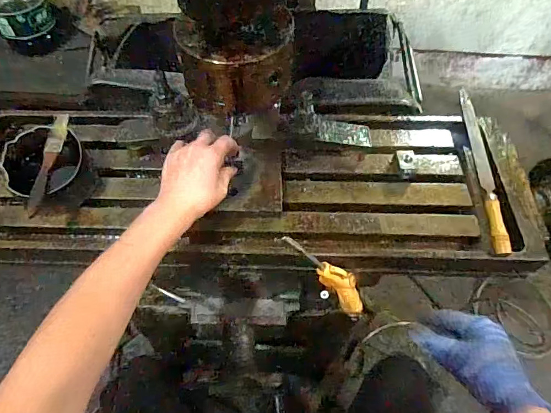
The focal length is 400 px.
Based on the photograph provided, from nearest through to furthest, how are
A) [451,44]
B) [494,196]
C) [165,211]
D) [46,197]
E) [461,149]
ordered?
1. [165,211]
2. [46,197]
3. [494,196]
4. [461,149]
5. [451,44]

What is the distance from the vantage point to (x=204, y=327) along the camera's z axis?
62.7cm

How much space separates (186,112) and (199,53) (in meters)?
0.15

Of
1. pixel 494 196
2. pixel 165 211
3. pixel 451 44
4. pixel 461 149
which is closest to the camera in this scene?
pixel 165 211

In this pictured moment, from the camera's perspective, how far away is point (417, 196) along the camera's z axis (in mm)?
552

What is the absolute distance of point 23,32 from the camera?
4.172 feet

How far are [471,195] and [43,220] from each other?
0.57m

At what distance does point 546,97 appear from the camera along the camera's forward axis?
186.4 centimetres

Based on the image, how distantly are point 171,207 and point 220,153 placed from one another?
0.09 m

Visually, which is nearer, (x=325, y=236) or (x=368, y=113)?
(x=325, y=236)

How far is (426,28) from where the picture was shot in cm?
167.2

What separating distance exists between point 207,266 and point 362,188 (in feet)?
0.90

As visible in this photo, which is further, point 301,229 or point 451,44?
point 451,44

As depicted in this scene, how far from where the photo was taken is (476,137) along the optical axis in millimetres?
598

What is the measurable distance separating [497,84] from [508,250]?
5.710 ft

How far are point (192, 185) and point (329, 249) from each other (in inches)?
8.13

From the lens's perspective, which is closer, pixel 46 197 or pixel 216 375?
pixel 46 197

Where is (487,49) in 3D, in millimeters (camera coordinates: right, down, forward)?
(928, -687, 1774)

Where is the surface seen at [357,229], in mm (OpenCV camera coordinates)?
(107, 29, 526)

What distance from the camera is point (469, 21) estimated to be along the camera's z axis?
5.425ft

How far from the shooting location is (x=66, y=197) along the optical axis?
0.51m

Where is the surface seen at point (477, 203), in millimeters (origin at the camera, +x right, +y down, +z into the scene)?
(280, -4, 566)

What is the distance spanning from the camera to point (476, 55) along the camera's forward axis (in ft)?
5.90
